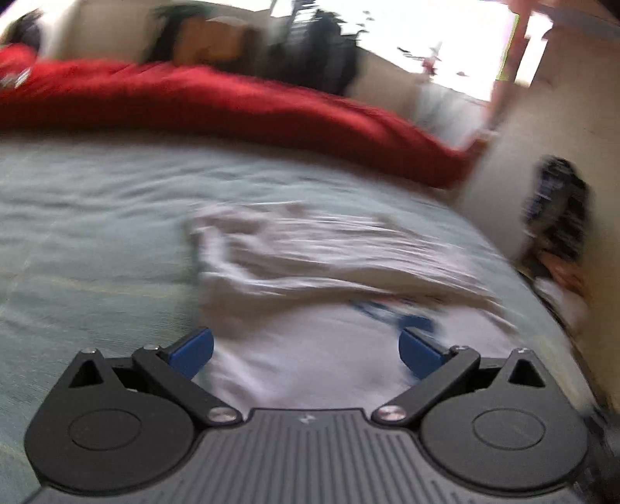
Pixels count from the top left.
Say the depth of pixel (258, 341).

20.5 centimeters

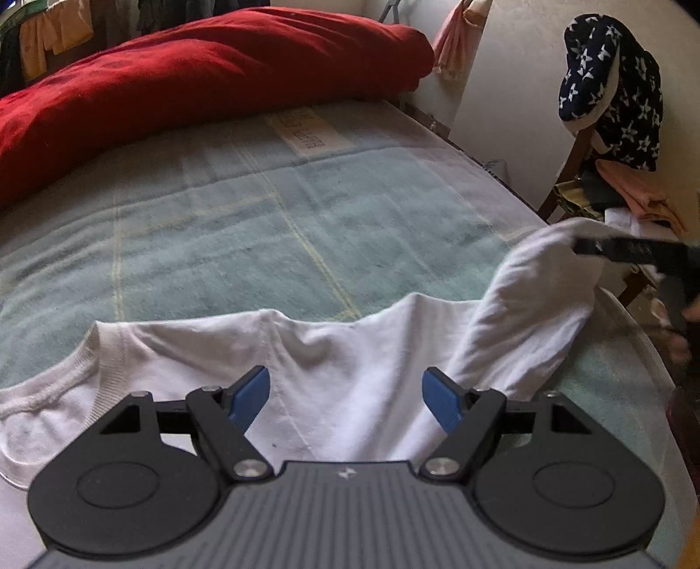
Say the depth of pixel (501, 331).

21.3 centimeters

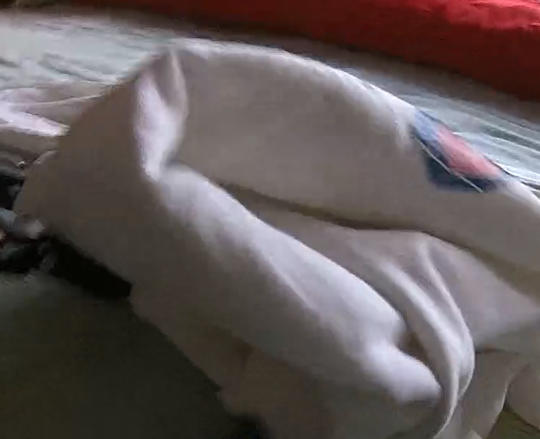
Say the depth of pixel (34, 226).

16.4 centimeters

